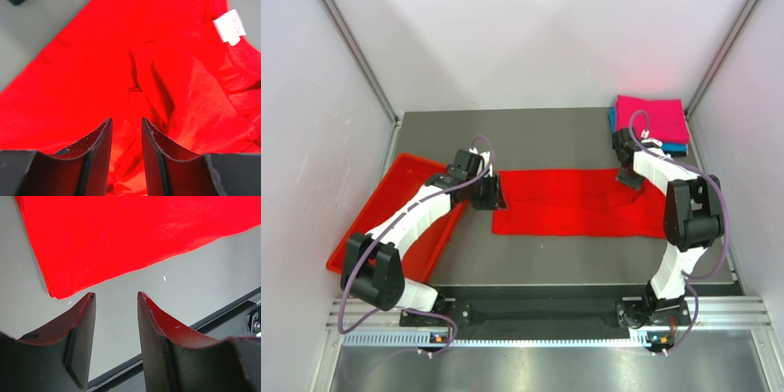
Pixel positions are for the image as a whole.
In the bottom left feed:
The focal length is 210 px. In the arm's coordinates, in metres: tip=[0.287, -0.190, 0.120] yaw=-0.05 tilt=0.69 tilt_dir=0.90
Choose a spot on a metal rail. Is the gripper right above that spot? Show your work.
Metal rail: at (239, 307)
Going straight down, the gripper lands at: (78, 262)
Offset right in the picture ≈ 0.337 m
Offset up in the picture ≈ -0.147 m
Picture right, in the arm's axes = (cos(yaw), sin(yaw)) = (cos(-0.05), sin(-0.05)) = (0.999, -0.050)
Picture up, in the arm's axes = (-sin(yaw), cos(yaw)) = (0.050, 0.999)
Move = offset right × picture right + offset up × picture up = 0.337 × (0.999, -0.050) + (-0.147) × (0.050, 0.999) = (0.329, -0.164) m
New position = tip + move = (0.287, -0.190) + (0.329, -0.164) = (0.616, -0.354) m
Distance to move = √(0.329² + (-0.164)²) = 0.368 m
Lined up (within 0.02 m)? 0.368 ≥ 0.02, so no
